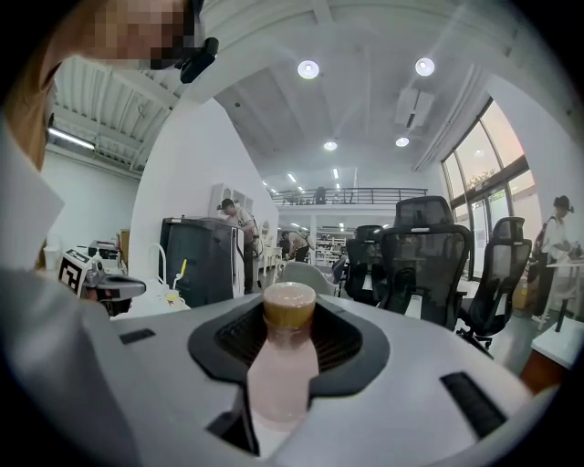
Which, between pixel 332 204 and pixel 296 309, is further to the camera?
pixel 332 204

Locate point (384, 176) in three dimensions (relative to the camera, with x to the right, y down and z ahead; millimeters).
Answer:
(3836, -2166, 4845)

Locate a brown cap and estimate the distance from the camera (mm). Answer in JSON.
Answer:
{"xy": [288, 306], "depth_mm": 81}

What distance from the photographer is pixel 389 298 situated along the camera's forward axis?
0.729 meters

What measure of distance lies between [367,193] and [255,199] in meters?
4.453

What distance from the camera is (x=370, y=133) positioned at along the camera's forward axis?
3.917 m

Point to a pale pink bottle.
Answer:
[283, 370]

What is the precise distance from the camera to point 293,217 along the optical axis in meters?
6.191

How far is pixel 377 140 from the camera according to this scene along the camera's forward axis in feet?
13.285

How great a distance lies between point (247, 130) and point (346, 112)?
381.0cm

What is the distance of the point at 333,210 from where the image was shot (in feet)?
17.938

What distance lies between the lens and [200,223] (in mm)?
905

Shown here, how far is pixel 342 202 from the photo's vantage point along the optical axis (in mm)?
5674

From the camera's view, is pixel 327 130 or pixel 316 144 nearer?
pixel 327 130

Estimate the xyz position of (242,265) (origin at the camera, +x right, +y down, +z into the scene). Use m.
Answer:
(-0.521, 0.391, 1.376)

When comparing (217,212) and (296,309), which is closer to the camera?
(296,309)

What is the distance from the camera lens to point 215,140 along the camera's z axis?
2.174m

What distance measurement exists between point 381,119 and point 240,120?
16.520ft

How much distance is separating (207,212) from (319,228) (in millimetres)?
4694
